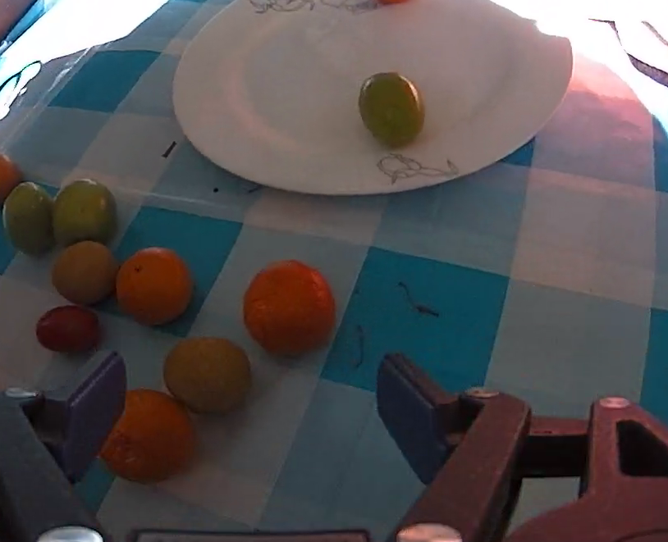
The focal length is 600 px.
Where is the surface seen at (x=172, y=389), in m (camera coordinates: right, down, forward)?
(-0.054, 0.041, 0.201)

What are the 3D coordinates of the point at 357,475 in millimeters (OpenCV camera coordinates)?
(9, 67, 194)

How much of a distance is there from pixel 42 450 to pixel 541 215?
0.21 meters

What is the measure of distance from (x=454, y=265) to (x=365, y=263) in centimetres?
3.4

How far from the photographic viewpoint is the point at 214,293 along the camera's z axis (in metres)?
0.24

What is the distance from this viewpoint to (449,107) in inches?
10.67

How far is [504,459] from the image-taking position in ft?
0.25

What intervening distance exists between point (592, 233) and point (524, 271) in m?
0.04

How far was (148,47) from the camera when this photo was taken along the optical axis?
355 millimetres

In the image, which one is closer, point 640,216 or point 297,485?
point 297,485

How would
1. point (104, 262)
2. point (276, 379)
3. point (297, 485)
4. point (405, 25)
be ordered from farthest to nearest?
1. point (405, 25)
2. point (104, 262)
3. point (276, 379)
4. point (297, 485)

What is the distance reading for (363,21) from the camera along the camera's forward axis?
32.4cm

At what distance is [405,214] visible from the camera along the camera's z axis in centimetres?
24.7

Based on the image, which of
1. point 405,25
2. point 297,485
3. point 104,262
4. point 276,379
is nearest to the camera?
point 297,485

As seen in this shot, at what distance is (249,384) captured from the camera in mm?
206

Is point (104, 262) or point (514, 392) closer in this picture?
point (514, 392)

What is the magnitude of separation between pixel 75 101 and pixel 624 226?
30.7cm

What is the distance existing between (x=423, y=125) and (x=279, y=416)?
0.434 ft

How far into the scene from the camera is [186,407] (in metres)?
0.20

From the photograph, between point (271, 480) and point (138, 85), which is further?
point (138, 85)

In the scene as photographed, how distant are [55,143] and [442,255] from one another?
0.23 metres

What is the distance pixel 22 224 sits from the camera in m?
0.25

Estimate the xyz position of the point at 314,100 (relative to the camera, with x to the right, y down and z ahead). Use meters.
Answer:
(-0.009, -0.084, 0.292)
